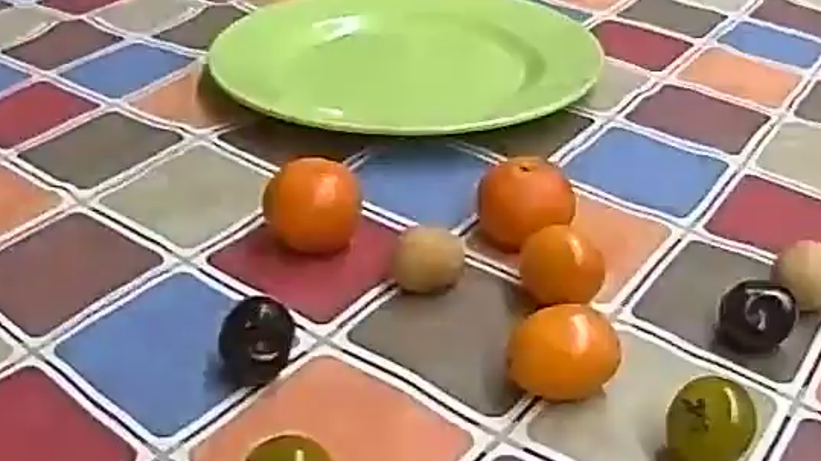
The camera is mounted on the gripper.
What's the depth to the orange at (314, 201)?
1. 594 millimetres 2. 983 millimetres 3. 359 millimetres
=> 3
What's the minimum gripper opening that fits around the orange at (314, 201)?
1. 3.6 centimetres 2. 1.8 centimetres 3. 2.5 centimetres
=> 1
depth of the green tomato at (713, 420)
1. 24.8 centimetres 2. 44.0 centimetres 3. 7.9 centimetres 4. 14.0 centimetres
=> 1
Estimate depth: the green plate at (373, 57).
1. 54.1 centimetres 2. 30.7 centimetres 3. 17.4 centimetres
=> 1
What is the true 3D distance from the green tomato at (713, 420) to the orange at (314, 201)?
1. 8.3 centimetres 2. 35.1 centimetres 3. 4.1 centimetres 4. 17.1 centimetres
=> 4
